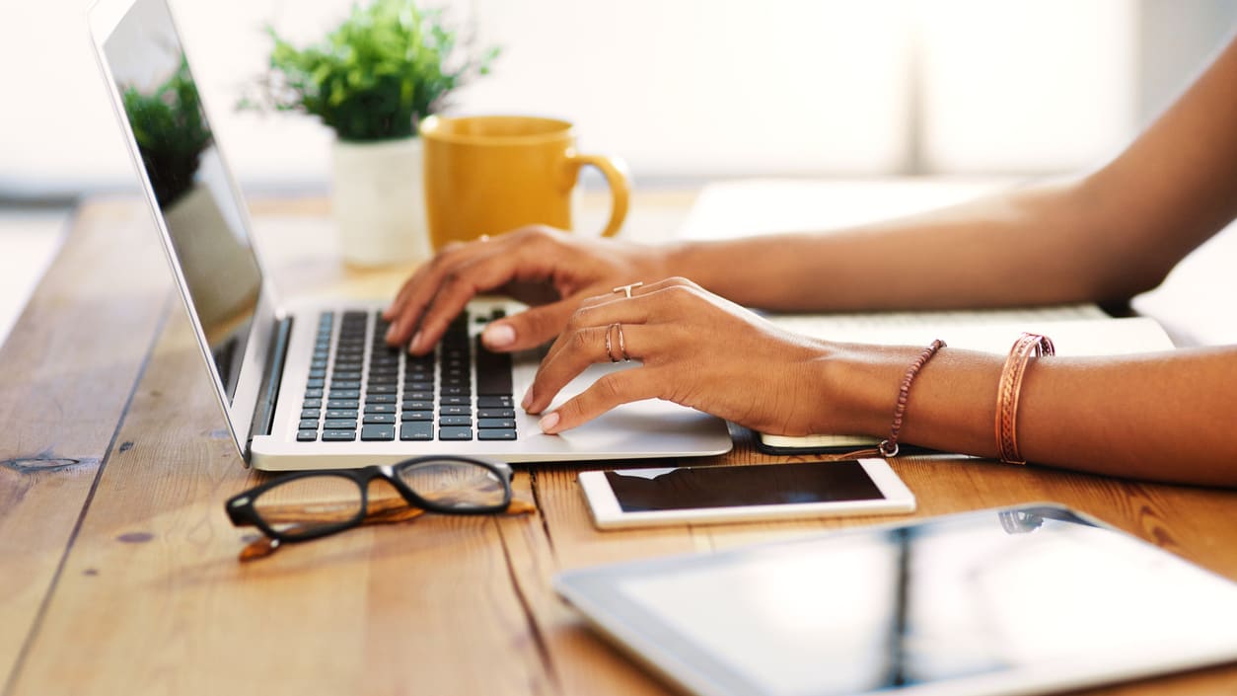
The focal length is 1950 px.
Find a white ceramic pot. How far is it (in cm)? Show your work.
Pixel: (380, 202)
Edge pixels: (370, 142), (390, 264)
Size in pixels = sqrt((390 - 370)^2 + (264 - 142)^2) = 124 px
Real size ≈ 7.9 cm
Distance = focal length * real size / size in pixels = 1950 * 7.9 / 124 = 124.2 cm
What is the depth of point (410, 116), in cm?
125.1
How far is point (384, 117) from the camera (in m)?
1.243
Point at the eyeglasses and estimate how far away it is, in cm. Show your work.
Pixel: (355, 507)
Edge pixels: (229, 517), (511, 476)
Size in pixels = sqrt((511 - 229)^2 + (517 - 476)^2) = 285 px
Real size ≈ 12.1 cm
Distance = focal length * real size / size in pixels = 1950 * 12.1 / 285 = 82.8 cm
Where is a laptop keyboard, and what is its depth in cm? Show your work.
Pixel: (403, 385)
Edge pixels: (310, 378), (510, 395)
Size in pixels = sqrt((510 - 310)^2 + (395 - 378)^2) = 201 px
Real size ≈ 9.9 cm
Distance = focal length * real size / size in pixels = 1950 * 9.9 / 201 = 96.0 cm
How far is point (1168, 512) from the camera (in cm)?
83.5
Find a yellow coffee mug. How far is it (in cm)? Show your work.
Pixel: (507, 175)
Edge pixels: (426, 175), (626, 178)
Size in pixels = sqrt((626 - 426)^2 + (178 - 175)^2) = 200 px
Real size ≈ 12.2 cm
Distance = focal length * real size / size in pixels = 1950 * 12.2 / 200 = 119.0 cm
